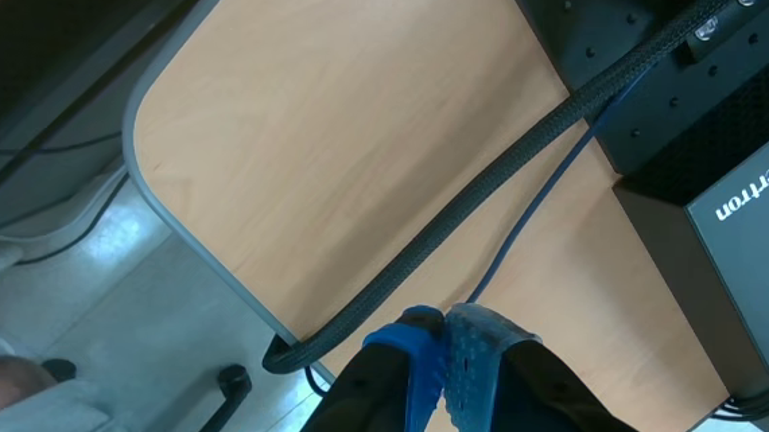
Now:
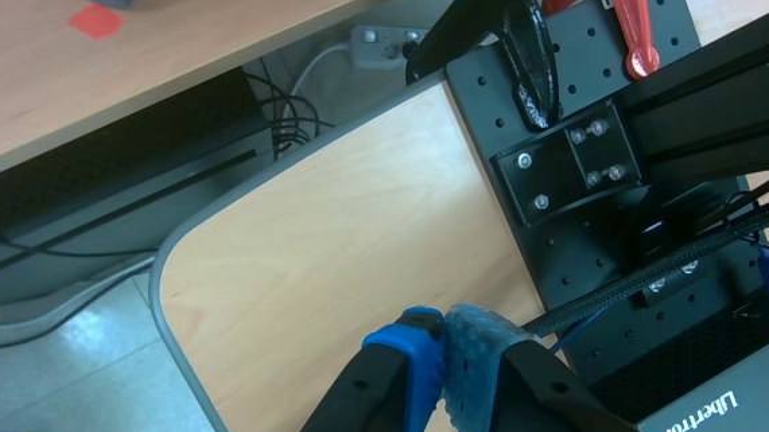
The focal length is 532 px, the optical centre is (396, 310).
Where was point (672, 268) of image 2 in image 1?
[724, 1]
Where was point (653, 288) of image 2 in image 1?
[702, 36]
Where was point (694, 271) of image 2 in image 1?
[755, 0]
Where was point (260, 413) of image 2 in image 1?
[281, 272]
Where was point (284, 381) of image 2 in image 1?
[296, 234]
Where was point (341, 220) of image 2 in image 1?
[310, 36]
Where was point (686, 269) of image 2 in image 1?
[744, 0]
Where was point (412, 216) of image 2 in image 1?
[393, 11]
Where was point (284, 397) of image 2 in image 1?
[301, 251]
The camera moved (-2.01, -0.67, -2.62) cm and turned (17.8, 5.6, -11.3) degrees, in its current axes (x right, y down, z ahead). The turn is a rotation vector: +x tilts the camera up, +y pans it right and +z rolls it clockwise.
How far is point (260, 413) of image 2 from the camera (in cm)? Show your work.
Same point in image 1: (281, 272)
Lens distortion: small
Without the rotation = (281, 272) rotated by (-17.8, -5.6, 11.3) degrees = (216, 411)
Shift in x = 216 - 260 = -44 px
Pixels from centre = 216 - 396 = -180 px
Depth = (focal length * move right - pixels from centre * move ahead) / shift = (532 * (-2.01) - (-180) * (-2.62)) / (-44) = (-1069.32 - 471.6) / (-44) = -1540.92 / (-44) = 35.0 cm
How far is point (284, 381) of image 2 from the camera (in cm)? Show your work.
Same point in image 1: (296, 234)
Lens distortion: small
Without the rotation = (296, 234) rotated by (-17.8, -5.6, 11.3) degrees = (242, 376)
Shift in x = 242 - 284 = -42 px
Pixels from centre = 242 - 396 = -154 px
Depth = (focal length * move right - pixels from centre * move ahead) / shift = (532 * (-2.01) - (-154) * (-2.62)) / (-42) = (-1069.32 - 403.48) / (-42) = -1472.8 / (-42) = 35.1 cm
